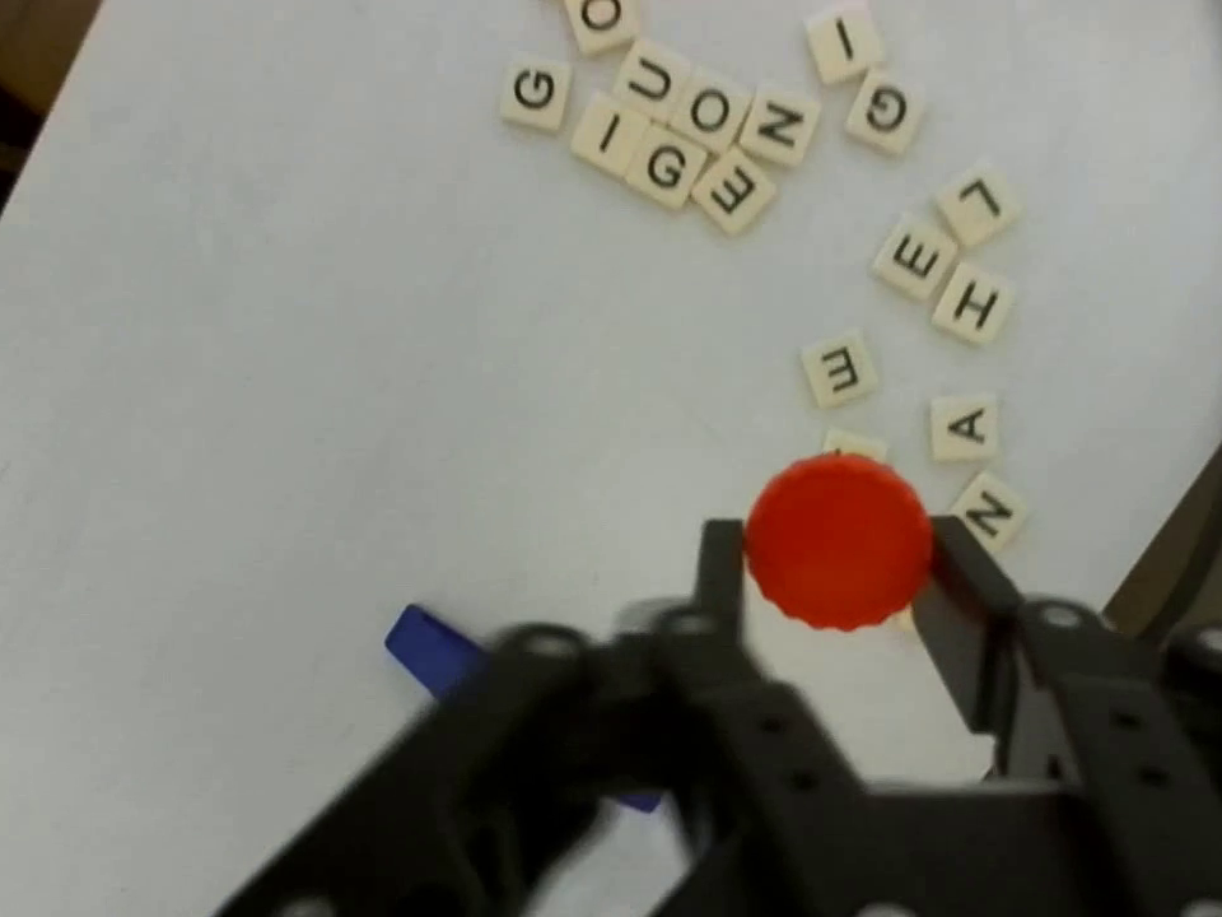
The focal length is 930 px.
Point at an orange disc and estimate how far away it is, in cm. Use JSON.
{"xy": [839, 526], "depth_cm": 16.1}
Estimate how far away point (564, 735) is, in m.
0.112
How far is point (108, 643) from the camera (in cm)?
30.7
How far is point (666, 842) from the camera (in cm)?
30.0
